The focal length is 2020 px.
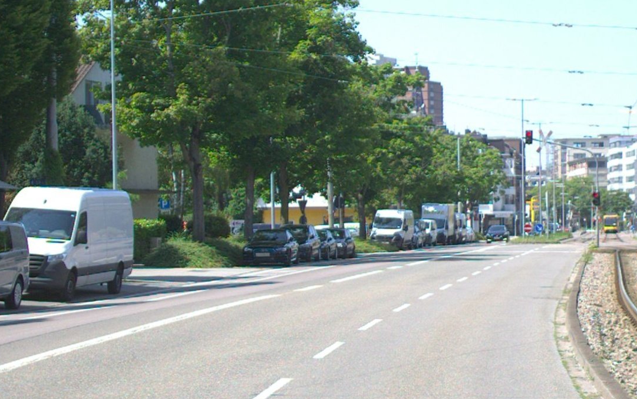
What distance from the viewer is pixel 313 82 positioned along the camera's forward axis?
79.6m

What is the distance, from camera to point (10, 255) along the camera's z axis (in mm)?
41676

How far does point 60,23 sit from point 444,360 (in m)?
33.3

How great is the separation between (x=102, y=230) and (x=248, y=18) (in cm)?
3179

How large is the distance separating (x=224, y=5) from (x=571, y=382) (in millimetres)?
60711

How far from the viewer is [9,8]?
2002 inches

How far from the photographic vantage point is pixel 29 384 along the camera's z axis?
18.6 metres

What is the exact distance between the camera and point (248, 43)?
8009cm

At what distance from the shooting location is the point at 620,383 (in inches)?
701

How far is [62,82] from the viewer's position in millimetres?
61870

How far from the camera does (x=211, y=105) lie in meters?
75.7

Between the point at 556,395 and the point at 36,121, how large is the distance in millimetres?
46198

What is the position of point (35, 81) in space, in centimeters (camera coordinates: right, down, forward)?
(-734, -302, 5265)

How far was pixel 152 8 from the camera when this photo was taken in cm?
7833

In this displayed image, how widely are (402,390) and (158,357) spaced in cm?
474

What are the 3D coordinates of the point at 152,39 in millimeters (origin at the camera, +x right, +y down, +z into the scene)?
(-6213, -5946, 76302)

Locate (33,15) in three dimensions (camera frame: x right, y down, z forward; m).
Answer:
(-7.19, -4.59, 51.32)

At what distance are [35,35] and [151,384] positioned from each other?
3457 cm
